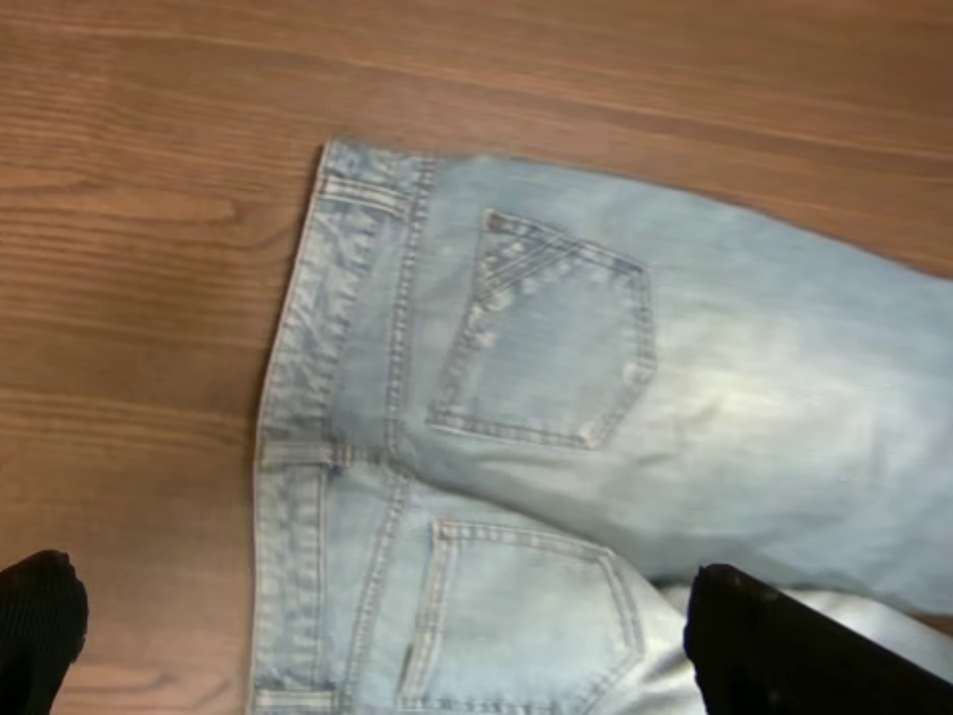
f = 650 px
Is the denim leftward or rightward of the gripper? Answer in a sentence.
The denim lies to the gripper's right.

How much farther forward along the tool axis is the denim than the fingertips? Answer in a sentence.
The forward offset of the denim from the gripper's fingertips along the approach axis is 11.2 inches.

